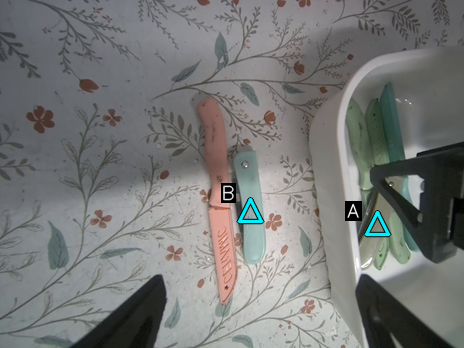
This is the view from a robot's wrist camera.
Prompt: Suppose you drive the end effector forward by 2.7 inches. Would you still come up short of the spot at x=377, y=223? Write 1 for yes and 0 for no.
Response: 1

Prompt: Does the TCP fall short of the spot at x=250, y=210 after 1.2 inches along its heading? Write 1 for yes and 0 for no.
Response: 1

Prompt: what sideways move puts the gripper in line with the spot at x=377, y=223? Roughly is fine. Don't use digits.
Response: right five inches

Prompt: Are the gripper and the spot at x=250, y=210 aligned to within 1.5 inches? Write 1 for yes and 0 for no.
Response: 1

